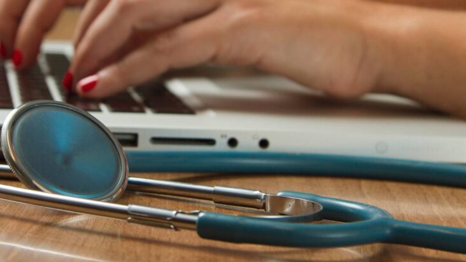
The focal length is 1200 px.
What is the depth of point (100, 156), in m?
0.389
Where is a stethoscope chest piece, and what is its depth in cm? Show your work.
Location: (63, 152)
Opposite edges: (4, 123), (125, 181)
Size in the image = √((125 − 4)² + (181 − 123)²) = 134 px
Physical size ≈ 4.3 cm
Distance = focal length × physical size ÷ size in the image = 1200 × 4.3 ÷ 134 = 38.5 cm
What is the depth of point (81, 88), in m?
0.512
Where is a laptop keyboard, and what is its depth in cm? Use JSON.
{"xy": [41, 90], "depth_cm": 53.3}
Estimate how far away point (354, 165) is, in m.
0.427
